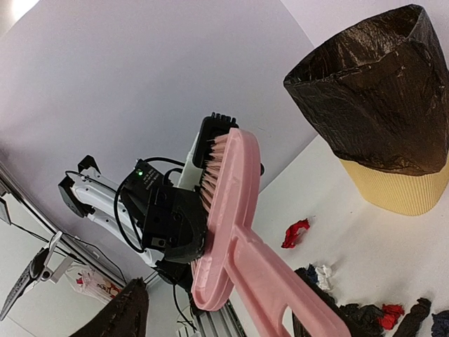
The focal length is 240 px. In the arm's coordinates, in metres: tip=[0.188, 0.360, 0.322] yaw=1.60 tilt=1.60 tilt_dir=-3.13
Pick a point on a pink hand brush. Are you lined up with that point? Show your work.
Pink hand brush: pixel (237, 260)
Going straight down, the gripper lands: below the picture
Gap right in the picture ≈ 0.001 m
Gap up in the picture ≈ 0.029 m
Picture right, in the arm's axes = (cos(yaw), sin(yaw)) = (cos(1.60), sin(1.60)) = (-0.029, 1.000)
Picture up, in the arm's axes = (-sin(yaw), cos(yaw)) = (-1.000, -0.029)
Move = gap right × picture right + gap up × picture up = 0.001 × (-0.029, 1.000) + 0.029 × (-1.000, -0.029) = (-0.029, 0.000) m
Target = tip + move = (0.188, 0.360) + (-0.029, 0.000) = (0.159, 0.360) m
Distance to move = √((-0.029)² + 0.000²) = 0.029 m
Lined up (within 0.02 m)? 0.029 ≥ 0.02, so no
